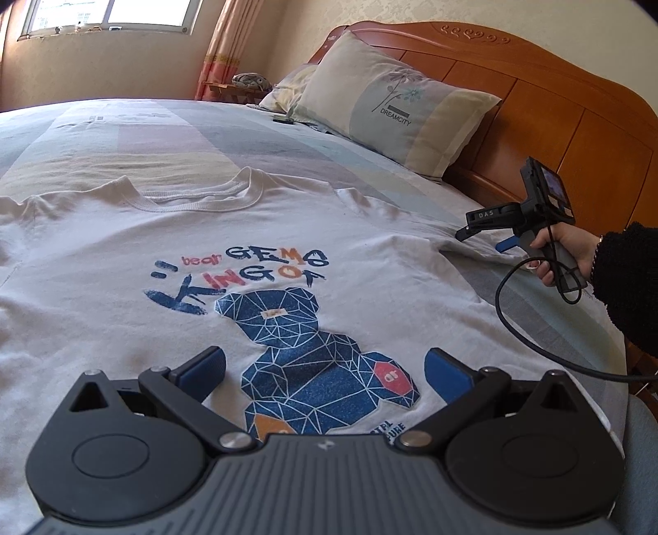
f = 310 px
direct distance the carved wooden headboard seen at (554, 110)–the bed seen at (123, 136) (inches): 43.9
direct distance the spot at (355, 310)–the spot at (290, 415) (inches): 4.0
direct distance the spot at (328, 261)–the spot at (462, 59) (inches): 44.2
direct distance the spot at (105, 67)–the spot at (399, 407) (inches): 97.6
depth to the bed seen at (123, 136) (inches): 16.2
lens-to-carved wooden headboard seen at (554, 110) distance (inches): 25.0
